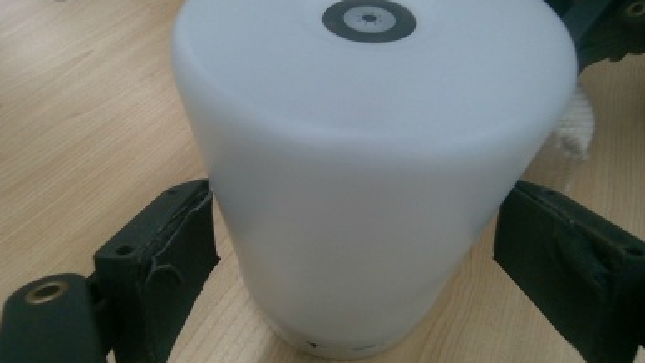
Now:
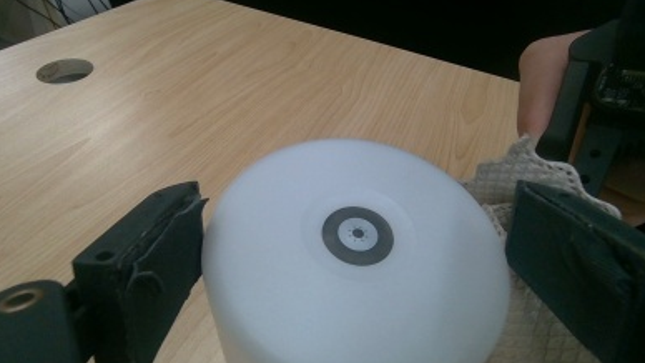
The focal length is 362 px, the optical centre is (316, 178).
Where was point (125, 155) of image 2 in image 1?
[128, 66]
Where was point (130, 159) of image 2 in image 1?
[133, 69]
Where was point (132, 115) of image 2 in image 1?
[137, 28]
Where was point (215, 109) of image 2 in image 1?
hidden
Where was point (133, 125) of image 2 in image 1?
[138, 37]
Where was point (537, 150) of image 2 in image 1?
moved
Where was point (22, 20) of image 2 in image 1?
out of view
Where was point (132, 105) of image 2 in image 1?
[137, 19]
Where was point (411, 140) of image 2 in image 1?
hidden
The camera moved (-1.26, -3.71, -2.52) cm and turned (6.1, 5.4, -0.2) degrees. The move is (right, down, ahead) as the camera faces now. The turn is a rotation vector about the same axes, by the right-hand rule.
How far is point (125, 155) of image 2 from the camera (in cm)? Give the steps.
Same point in image 1: (128, 66)
Lens distortion: small
With the camera's turn undone = (128, 66) rotated by (-6.1, -5.4, 0.2) degrees = (89, 101)
Parallax in y = 101 − 155 = -54 px
Pixels from centre = 101 − 178 = -77 px
Depth = (focal length × move down − pixels from centre × move ahead) / parallax = (362 × (-3.71) − (-77) × (-2.52)) / (-54) = (-1343.02 − 194.04) / (-54) = -1537.06 / (-54) = 28.5 cm
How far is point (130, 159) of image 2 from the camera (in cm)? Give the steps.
Same point in image 1: (133, 69)
Lens distortion: small
With the camera's turn undone = (133, 69) rotated by (-6.1, -5.4, 0.2) degrees = (94, 105)
Parallax in y = 105 − 159 = -54 px
Pixels from centre = 105 − 178 = -73 px
Depth = (focal length × move down − pixels from centre × move ahead) / parallax = (362 × (-3.71) − (-73) × (-2.52)) / (-54) = (-1343.02 − 183.96) / (-54) = -1526.98 / (-54) = 28.3 cm
